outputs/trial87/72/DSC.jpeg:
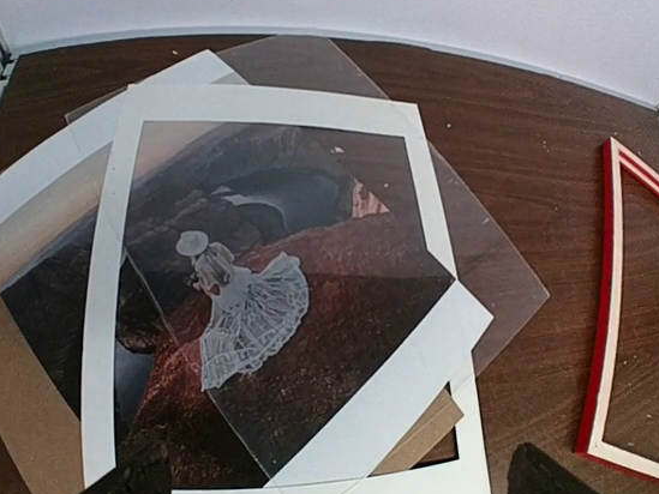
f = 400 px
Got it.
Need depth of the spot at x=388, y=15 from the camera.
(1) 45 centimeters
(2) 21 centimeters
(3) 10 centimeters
(1)
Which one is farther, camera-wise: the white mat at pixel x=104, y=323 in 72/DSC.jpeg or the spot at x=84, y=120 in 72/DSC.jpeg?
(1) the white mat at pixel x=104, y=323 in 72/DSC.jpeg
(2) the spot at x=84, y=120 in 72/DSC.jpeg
(2)
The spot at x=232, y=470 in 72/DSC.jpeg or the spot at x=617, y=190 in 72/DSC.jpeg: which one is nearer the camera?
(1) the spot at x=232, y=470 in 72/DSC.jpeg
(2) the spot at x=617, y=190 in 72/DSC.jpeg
(1)
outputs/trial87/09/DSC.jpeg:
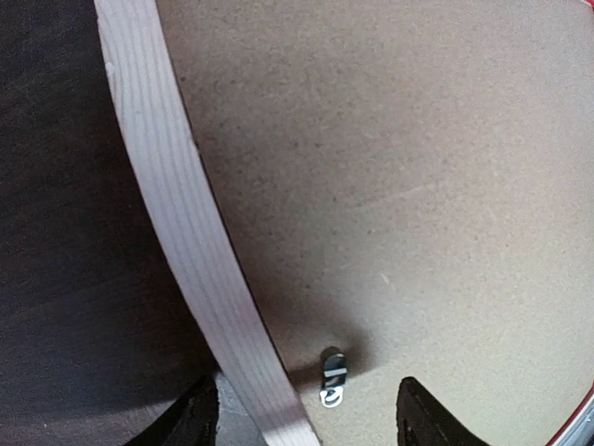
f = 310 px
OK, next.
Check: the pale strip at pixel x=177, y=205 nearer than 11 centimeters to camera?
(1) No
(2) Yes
(2)
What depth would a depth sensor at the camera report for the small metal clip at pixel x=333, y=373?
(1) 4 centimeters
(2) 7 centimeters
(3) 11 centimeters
(3)
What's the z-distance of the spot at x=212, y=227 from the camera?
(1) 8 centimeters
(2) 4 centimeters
(1)
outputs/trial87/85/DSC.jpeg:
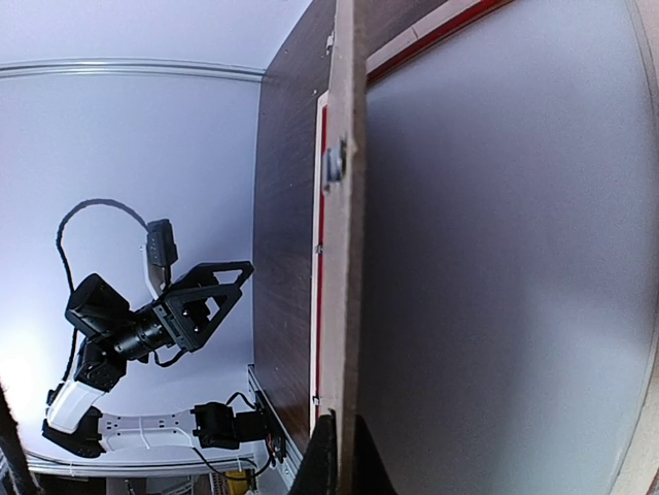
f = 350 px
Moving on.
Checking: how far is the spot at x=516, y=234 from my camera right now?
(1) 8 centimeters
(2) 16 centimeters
(2)
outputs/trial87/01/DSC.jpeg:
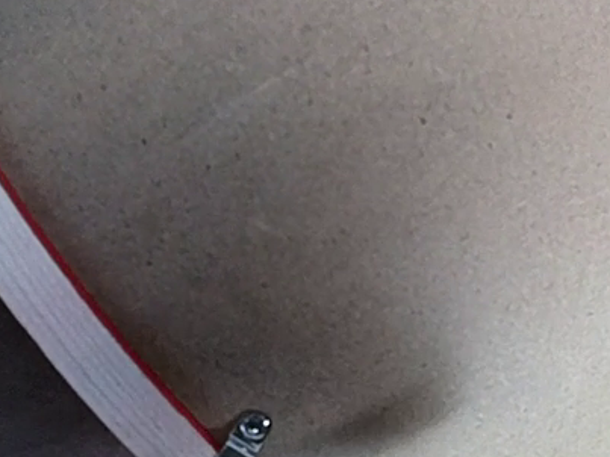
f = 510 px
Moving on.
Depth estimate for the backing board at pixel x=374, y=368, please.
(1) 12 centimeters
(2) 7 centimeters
(1)
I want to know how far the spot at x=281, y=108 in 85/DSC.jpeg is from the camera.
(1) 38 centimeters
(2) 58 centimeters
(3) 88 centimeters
(2)
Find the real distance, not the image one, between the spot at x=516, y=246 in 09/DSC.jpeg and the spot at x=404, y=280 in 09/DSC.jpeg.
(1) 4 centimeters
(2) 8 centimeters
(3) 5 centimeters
(2)
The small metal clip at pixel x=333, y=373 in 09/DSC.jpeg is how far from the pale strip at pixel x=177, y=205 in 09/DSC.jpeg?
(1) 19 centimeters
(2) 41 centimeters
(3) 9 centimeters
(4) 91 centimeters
(3)
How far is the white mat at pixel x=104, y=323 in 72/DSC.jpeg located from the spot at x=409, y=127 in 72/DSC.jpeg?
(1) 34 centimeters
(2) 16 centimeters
(1)
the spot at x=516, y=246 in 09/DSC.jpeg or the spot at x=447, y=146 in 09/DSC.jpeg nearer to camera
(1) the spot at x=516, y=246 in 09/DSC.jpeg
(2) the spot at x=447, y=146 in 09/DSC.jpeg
(2)
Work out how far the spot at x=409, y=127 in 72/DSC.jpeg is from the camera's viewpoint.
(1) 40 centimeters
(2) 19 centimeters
(1)
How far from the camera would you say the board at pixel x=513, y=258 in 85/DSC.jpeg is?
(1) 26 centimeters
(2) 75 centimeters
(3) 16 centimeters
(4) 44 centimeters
(3)
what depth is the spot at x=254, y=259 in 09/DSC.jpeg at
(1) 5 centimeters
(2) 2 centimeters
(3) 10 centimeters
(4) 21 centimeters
(3)
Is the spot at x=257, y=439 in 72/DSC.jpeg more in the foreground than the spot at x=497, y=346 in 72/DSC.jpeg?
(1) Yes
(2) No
(1)
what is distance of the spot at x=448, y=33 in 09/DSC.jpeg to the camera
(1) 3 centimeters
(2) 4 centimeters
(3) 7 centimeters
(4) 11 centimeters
(4)
